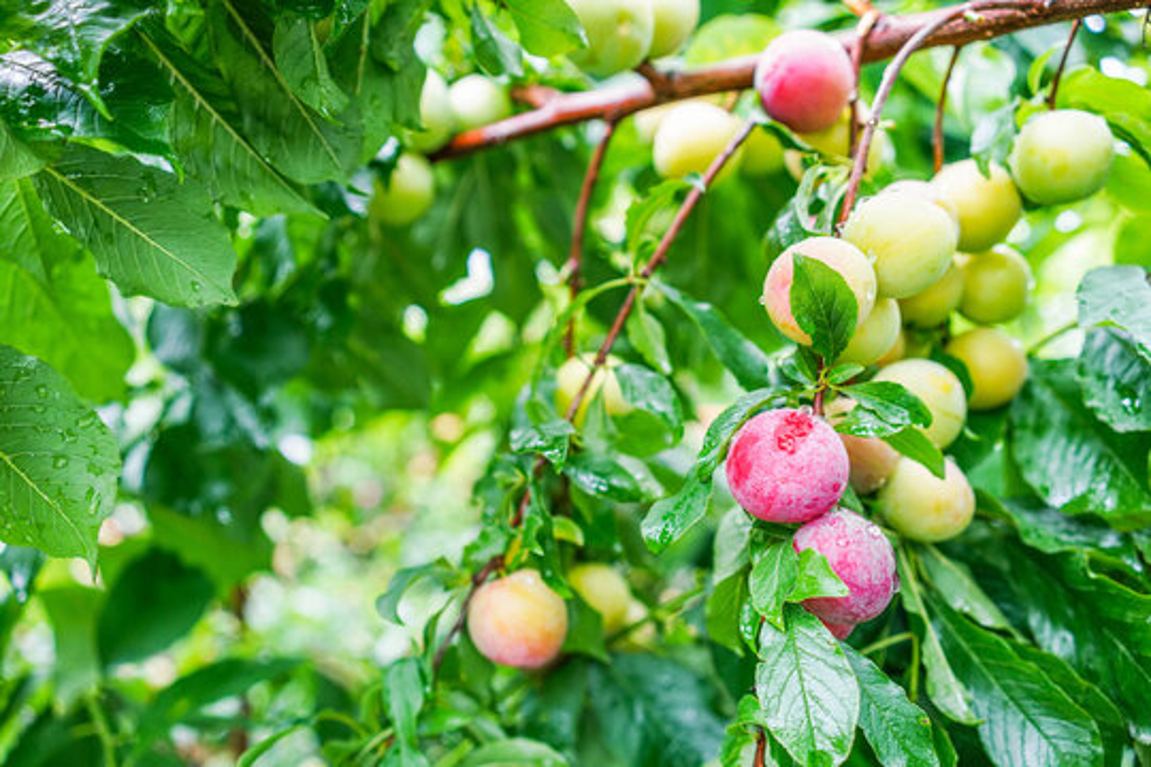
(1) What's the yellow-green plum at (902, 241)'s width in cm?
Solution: 3.3
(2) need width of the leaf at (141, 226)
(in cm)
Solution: 3.6
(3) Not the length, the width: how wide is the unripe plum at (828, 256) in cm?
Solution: 3.3
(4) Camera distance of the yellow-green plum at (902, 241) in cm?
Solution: 42.6
